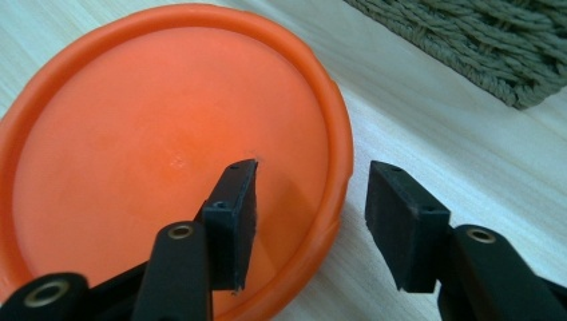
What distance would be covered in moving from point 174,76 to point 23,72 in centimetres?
9.8

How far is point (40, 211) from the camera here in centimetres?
12.9

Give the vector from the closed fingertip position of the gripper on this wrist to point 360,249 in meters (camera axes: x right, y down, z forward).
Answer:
(0.023, 0.030, 0.007)

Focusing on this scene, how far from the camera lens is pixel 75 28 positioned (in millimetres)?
175

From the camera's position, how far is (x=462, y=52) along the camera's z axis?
0.13m

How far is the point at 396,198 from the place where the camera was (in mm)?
76

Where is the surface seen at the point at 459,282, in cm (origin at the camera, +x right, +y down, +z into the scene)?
(3.7, 2.6, 6.1)

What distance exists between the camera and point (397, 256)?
0.08 metres

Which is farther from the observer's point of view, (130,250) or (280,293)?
(130,250)

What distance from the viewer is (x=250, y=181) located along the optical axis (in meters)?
0.09

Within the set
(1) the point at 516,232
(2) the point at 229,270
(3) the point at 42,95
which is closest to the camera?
(2) the point at 229,270

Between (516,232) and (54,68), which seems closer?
(516,232)

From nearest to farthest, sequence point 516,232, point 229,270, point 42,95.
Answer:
point 229,270, point 516,232, point 42,95

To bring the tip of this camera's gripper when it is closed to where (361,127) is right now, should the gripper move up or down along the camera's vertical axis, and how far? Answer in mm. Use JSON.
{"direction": "up", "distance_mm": 22}

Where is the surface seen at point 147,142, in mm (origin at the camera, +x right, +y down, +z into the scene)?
(-65, -9, 139)

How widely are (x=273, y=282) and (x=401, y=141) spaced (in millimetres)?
86

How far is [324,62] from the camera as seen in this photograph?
5.96 inches

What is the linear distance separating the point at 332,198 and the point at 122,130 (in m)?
0.11

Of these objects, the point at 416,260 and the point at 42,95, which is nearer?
the point at 416,260

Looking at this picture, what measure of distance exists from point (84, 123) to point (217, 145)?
6.7cm

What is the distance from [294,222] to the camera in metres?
0.12

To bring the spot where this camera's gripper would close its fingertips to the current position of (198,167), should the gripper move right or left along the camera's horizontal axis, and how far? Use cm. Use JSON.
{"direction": "left", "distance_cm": 4.8}

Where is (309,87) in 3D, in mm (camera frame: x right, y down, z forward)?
(12, -33, 132)

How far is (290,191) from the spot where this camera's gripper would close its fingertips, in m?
0.01

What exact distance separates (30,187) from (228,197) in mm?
118

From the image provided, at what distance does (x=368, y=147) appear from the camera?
134mm

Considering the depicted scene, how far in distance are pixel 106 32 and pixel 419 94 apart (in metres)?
0.16
